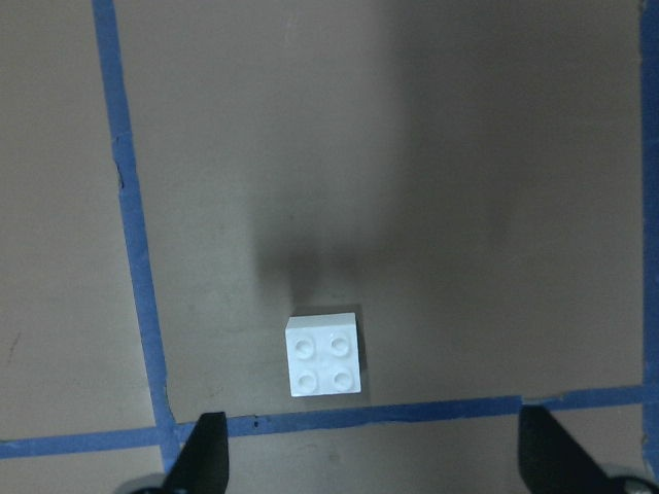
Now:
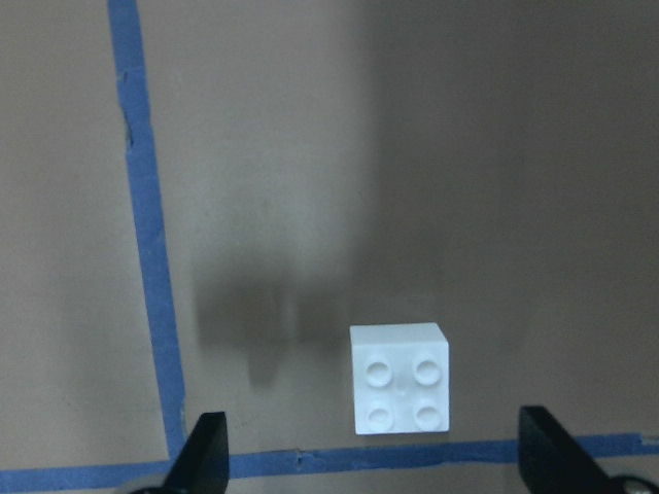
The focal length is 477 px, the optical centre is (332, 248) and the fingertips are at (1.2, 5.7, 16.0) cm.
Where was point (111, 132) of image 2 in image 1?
[108, 179]
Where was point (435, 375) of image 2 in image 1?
[345, 349]
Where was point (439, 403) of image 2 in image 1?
[350, 370]
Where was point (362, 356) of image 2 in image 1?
[293, 337]
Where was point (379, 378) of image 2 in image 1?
[305, 353]
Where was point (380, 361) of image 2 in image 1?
[305, 340]
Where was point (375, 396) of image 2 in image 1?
[303, 366]
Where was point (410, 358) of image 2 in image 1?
[327, 337]
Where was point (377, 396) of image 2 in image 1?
[304, 366]
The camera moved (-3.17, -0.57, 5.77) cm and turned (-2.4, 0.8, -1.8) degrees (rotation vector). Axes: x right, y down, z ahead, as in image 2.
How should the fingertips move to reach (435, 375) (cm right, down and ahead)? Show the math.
Match in image 1: (345, 349)
Lens distortion: small
Without the rotation = (345, 349) rotated by (2.4, -0.8, 1.8) degrees = (335, 329)
Parallax in x = 335 - 435 = -100 px
Pixels from centre = 335 - 332 = 3 px
Depth = (focal length · move right - pixels from centre · move ahead) / parallax = (477 · (-3.17) - 3 · 5.77) / (-100) = (-1512.09 - 17.31) / (-100) = -1529.4 / (-100) = 15.3 cm
Right of the camera = (x - centre x) · depth / focal length = (435 - 332) · 15.3 / 477 = 3.3 cm
Down from the camera = (y - centre y) · depth / focal length = (375 - 248) · 15.3 / 477 = 4.1 cm
Offset = (right, down, depth) - fingertips = (3.3, 4.1, 15.3) - (1.2, 5.7, 16.0) = (2.1, -1.6, -0.7) cm
If I closed now, would that point be between the fingertips? maybe
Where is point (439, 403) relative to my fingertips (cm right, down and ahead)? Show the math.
Match in image 1: (350, 370)
Lens distortion: small
Without the rotation = (350, 370) rotated by (2.4, -0.8, 1.8) degrees = (340, 349)
Parallax in x = 340 - 439 = -99 px
Pixels from centre = 340 - 332 = 8 px
Depth = (focal length · move right - pixels from centre · move ahead) / parallax = (477 · (-3.17) - 8 · 5.77) / (-99) = (-1512.09 - 46.16) / (-99) = -1558.25 / (-99) = 15.7 cm
Right of the camera = (x - centre x) · depth / focal length = (439 - 332) · 15.7 / 477 = 3.5 cm
Down from the camera = (y - centre y) · depth / focal length = (403 - 248) · 15.7 / 477 = 5.1 cm
Offset = (right, down, depth) - fingertips = (3.5, 5.1, 15.7) - (1.2, 5.7, 16.0) = (2.3, -0.6, -0.3) cm
If I closed now, would that point be between the fingertips? maybe
